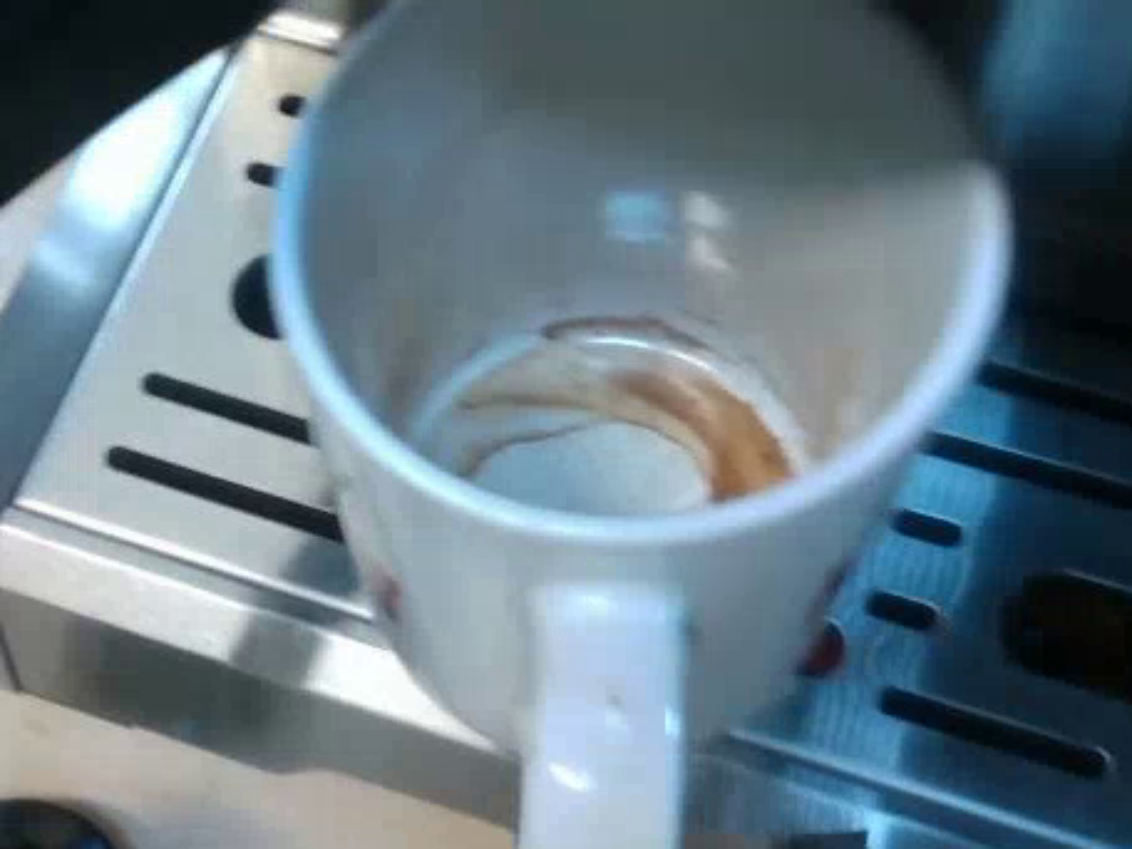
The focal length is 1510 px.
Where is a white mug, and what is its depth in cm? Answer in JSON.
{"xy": [755, 175], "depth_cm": 19.7}
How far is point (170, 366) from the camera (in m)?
0.273
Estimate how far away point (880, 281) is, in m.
0.187
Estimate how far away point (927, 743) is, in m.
0.243
